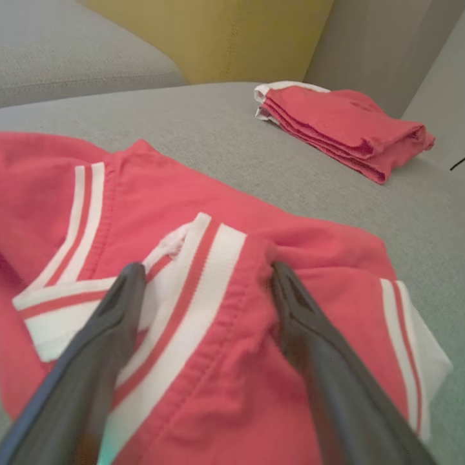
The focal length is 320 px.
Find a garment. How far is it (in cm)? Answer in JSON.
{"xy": [336, 120], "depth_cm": 33.3}
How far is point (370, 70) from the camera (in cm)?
69.1
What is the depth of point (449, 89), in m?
0.780
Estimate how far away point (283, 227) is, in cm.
12.2
